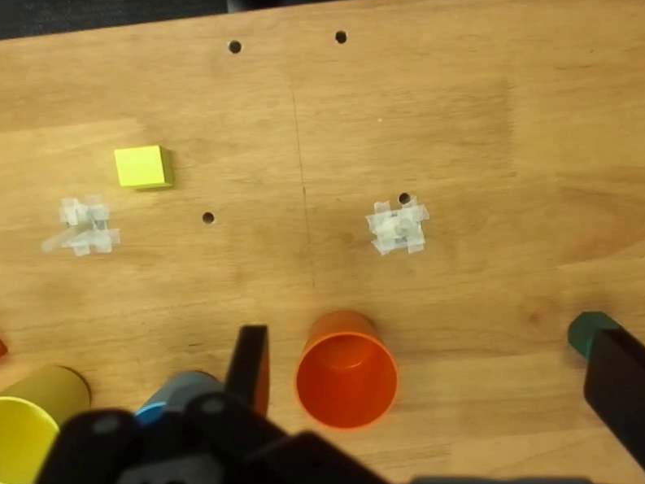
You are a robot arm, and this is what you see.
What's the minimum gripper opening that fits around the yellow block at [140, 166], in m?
It measures about 0.040 m.
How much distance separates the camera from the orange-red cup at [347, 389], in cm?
49.4 cm, roughly.
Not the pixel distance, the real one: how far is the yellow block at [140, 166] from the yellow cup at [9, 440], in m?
About 0.253 m.
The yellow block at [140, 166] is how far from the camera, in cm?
45.1 cm or so.
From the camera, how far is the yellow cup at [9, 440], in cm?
Roughly 49.3 cm from the viewpoint.
